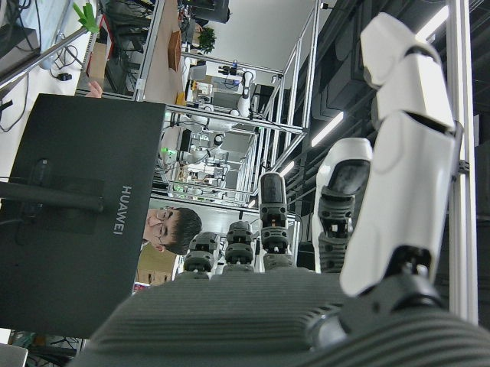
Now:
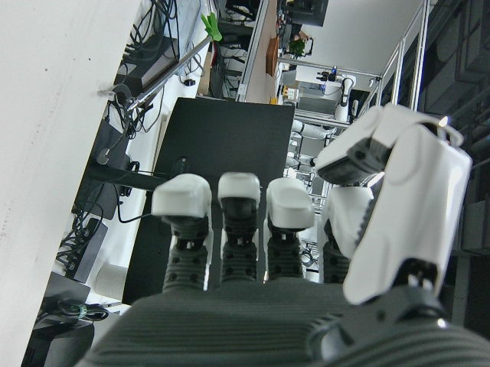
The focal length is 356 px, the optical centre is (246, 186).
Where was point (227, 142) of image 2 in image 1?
[93, 142]
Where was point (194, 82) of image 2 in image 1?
[70, 76]
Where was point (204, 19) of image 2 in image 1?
[78, 9]
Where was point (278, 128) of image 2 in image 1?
[149, 127]
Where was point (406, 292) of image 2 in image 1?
on the gripper
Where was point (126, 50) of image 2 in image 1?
out of view
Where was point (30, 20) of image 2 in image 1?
out of view
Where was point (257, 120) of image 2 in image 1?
[126, 119]
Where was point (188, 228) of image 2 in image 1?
moved
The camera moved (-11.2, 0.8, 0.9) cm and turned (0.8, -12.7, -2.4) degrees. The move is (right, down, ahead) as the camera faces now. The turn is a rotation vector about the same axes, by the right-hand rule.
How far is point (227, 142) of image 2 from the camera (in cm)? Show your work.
Match in image 1: (93, 142)
Lens distortion: small
Corrected for the turn = (93, 142) rotated by (-0.8, 12.7, 2.4) degrees = (181, 145)
Parallax in x = 181 − 227 = -46 px
Pixels from centre = 181 − 246 = -65 px
Depth = (focal length × move right − pixels from centre × move ahead) ÷ parallax = (356 × (-11.2) − (-65) × 0.9) ÷ (-46) = (-3987.2 − (-58.5)) ÷ (-46) = -3928.7 ÷ (-46) = 85.4 cm
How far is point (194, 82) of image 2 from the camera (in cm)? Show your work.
Match in image 1: (70, 76)
Lens distortion: small
Corrected for the turn = (70, 76) rotated by (-0.8, 12.7, 2.4) degrees = (164, 84)
Parallax in x = 164 − 194 = -30 px
Pixels from centre = 164 − 246 = -82 px
Depth = (focal length × move right − pixels from centre × move ahead) ÷ parallax = (356 × (-11.2) − (-82) × 0.9) ÷ (-30) = (-3987.2 − (-73.8)) ÷ (-30) = -3913.4 ÷ (-30) = 130.4 cm
